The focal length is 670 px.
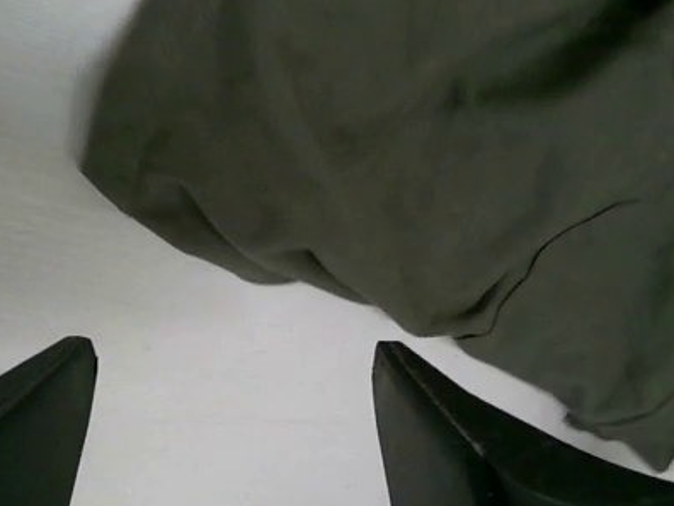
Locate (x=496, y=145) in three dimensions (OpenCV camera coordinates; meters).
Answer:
(0.062, -0.042, 0.276)

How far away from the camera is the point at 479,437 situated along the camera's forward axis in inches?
3.63

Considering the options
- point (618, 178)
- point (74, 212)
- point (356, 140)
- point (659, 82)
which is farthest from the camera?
point (618, 178)

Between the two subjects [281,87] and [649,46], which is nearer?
[281,87]

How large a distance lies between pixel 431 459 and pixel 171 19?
153mm

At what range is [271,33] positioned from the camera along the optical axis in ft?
0.692

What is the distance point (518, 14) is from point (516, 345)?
0.184 metres

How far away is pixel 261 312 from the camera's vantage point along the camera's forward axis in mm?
288

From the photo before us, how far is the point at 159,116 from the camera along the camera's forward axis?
0.213 m

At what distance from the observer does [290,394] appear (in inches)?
13.05

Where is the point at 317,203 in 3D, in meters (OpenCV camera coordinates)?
(-0.008, -0.019, 0.257)

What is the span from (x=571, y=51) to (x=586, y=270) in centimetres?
12.7

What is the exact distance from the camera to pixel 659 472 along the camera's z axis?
56.1cm

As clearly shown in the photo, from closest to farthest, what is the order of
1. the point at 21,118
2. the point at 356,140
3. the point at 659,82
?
1. the point at 21,118
2. the point at 356,140
3. the point at 659,82

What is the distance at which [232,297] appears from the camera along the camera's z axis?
0.276 meters

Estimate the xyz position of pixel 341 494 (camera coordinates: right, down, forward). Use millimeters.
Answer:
(3, 150, 414)

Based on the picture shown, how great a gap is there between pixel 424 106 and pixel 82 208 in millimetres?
128

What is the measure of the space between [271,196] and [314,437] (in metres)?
0.168

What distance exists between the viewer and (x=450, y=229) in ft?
0.964

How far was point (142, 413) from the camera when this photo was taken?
0.296 m

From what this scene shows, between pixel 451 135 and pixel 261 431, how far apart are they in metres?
0.176

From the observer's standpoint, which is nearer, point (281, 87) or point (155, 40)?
point (155, 40)

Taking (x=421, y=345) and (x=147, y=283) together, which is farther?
(x=421, y=345)
